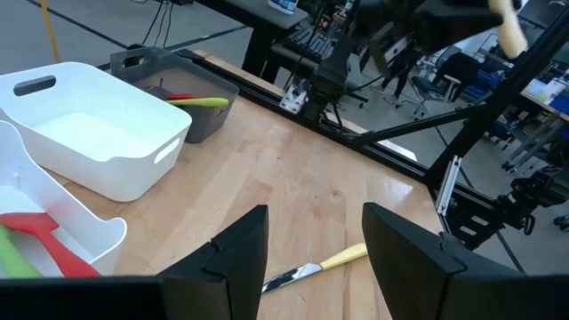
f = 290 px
Input: offset fingertips→the red utensil near (x=36, y=225), gripper frame, all three axes
In centimetres, please. Roughly is fine. Tell me briefly.
Output: 23 centimetres to the left, 8 centimetres down and 12 centimetres forward from the fingertips.
Input: What is the up/down distance the TCP must travel in the tool frame to align with the pale yellow handle near (x=356, y=252)? In centimetres, please. Roughly is fine. Tell me briefly.
Output: 22 centimetres down.
Input: lateral/vertical alignment correction for the green utensil near (x=19, y=268)
In centimetres, please. Roughly is fine. Tell me briefly.
Output: The offset is 19 centimetres to the left and 8 centimetres down.
Input: What left-right shift would put the TCP in line with the pale yellow handle near (x=356, y=252)? In centimetres, please. Roughly is fine. Tell me briefly.
Output: My estimate is 9 centimetres to the right.
Input: Give the depth of the pale yellow handle near (x=356, y=252) relative to the camera. In centimetres, please. Roughly is fine. Tell me briefly.
Output: Depth: 43 centimetres.
